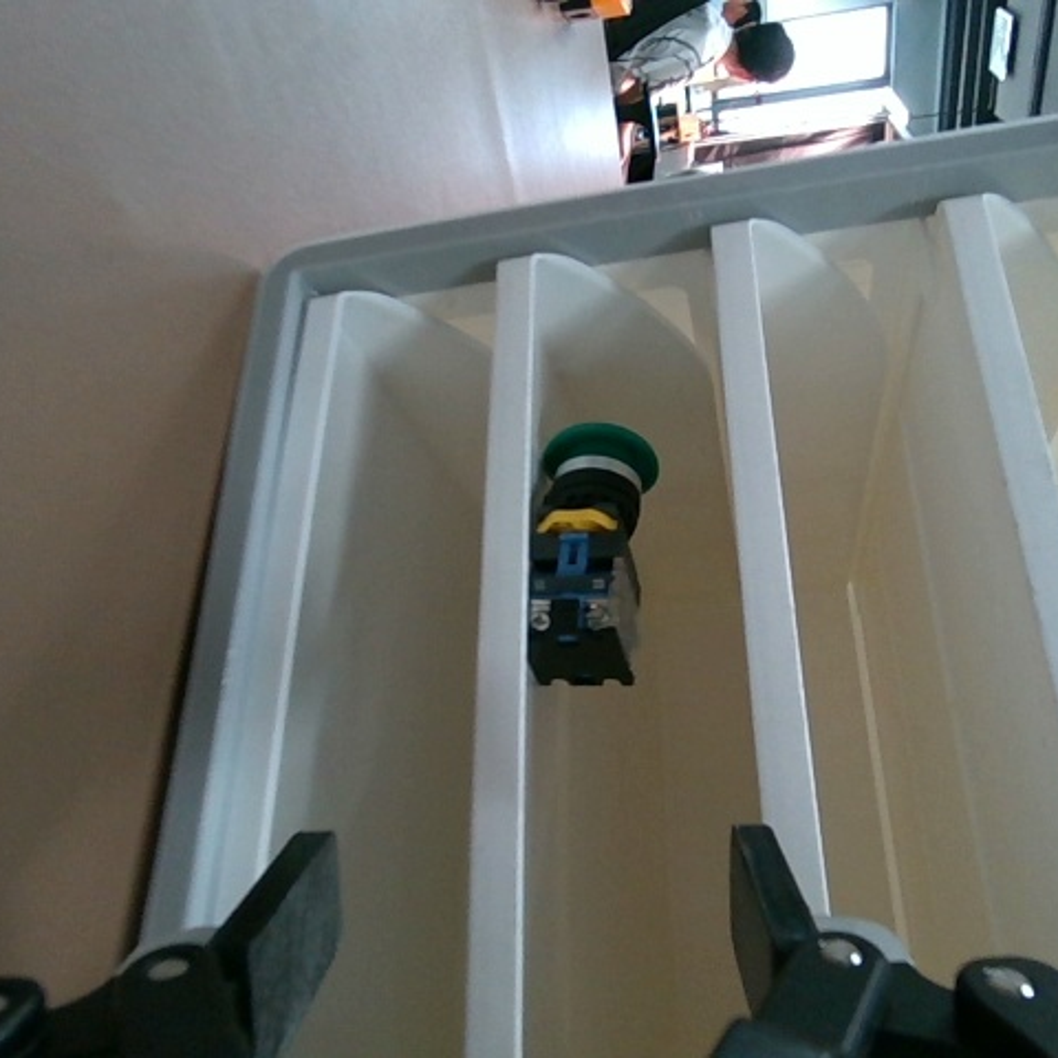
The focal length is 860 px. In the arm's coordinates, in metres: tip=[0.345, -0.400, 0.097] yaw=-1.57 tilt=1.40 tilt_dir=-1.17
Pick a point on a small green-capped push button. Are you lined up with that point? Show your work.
Small green-capped push button: at (589, 576)
Going straight down, the gripper lands at: (58, 863)
Error right in the image: about 0.050 m
Error up in the image: about 0.070 m
Image right, in the arm's axes = (cos(yaw), sin(yaw)) = (cos(-1.57), sin(-1.57)) = (0.001, -1.000)
Image up, in the arm's axes = (-sin(yaw), cos(yaw)) = (1.000, 0.001)
Move = error right * image right + error up * image up = 0.050 * (0.001, -1.000) + 0.070 * (1.000, 0.001) = (0.070, -0.050) m
Target = tip + move = (0.345, -0.400) + (0.070, -0.050) = (0.415, -0.450) m
Distance to move = sqrt(0.070^2 + (-0.050)^2) = 0.086 m
Lined up (within 0.02 m)? 0.086 >= 0.02, so no
